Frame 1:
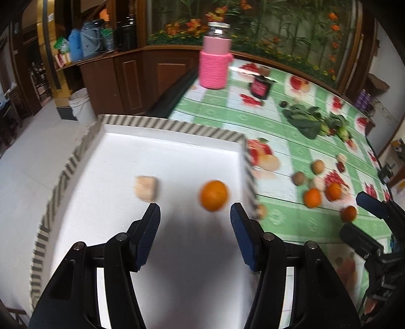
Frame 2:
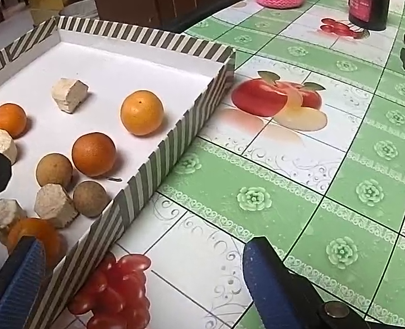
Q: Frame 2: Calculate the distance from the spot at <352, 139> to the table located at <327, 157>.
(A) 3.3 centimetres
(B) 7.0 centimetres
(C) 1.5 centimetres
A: (A) 3.3 centimetres
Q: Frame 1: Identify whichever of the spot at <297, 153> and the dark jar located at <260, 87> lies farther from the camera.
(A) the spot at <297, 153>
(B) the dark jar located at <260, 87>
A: (B) the dark jar located at <260, 87>
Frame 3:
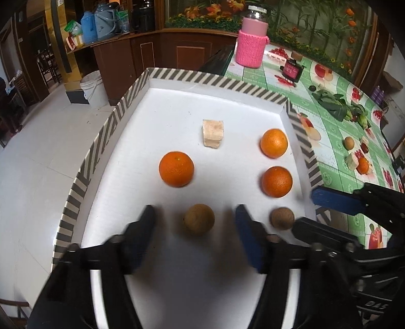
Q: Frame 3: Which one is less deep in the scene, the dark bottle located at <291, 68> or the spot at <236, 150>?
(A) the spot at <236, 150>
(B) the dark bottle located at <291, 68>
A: (A) the spot at <236, 150>
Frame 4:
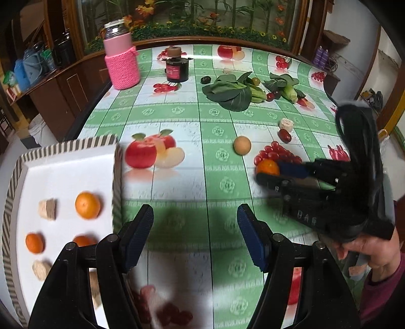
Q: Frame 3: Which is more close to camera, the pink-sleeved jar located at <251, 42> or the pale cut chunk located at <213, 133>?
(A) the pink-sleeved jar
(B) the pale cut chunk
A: (B) the pale cut chunk
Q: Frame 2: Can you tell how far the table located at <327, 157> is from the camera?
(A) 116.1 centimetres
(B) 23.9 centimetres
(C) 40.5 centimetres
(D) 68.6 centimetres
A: (B) 23.9 centimetres
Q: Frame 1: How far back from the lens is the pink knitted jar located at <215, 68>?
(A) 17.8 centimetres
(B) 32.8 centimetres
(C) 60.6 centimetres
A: (B) 32.8 centimetres
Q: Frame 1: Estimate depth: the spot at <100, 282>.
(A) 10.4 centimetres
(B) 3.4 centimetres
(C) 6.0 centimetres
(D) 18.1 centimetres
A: (A) 10.4 centimetres
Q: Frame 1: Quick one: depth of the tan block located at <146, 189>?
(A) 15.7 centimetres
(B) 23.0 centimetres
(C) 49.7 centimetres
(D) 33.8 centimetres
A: (A) 15.7 centimetres
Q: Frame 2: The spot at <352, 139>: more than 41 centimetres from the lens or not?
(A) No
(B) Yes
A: (A) No
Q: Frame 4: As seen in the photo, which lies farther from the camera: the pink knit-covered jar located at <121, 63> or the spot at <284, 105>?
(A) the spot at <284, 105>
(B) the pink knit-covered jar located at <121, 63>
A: (A) the spot at <284, 105>
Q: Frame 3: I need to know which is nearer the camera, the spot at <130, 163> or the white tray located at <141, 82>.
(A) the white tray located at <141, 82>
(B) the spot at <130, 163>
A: (B) the spot at <130, 163>
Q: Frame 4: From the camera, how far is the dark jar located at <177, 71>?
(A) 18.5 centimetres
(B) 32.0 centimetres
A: (B) 32.0 centimetres
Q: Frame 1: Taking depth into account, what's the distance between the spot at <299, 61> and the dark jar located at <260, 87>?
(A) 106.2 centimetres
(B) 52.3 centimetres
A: (A) 106.2 centimetres
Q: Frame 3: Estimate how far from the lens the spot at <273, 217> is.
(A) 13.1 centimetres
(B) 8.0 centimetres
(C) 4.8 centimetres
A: (A) 13.1 centimetres
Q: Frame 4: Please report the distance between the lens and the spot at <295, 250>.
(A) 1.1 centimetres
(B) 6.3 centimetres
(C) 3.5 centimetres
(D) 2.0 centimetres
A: (B) 6.3 centimetres
